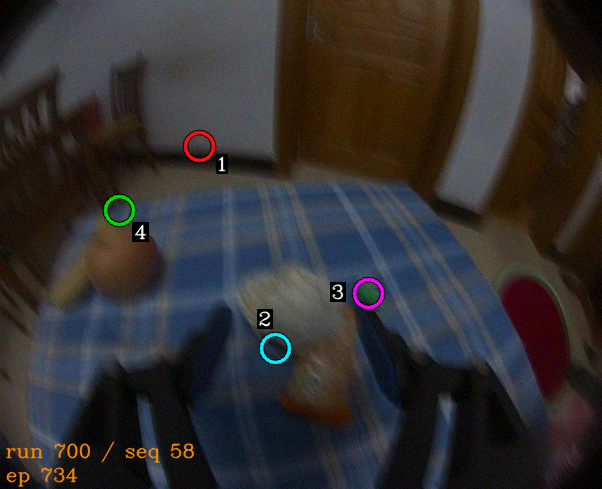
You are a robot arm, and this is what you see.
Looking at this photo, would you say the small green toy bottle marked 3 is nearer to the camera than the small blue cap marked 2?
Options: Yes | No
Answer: No
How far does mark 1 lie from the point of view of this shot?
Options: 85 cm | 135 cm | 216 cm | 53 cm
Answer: 135 cm
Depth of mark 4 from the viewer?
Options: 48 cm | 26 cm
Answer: 26 cm
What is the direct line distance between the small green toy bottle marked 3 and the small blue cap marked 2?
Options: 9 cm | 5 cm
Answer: 9 cm
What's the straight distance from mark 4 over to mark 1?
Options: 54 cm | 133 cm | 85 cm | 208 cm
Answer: 133 cm
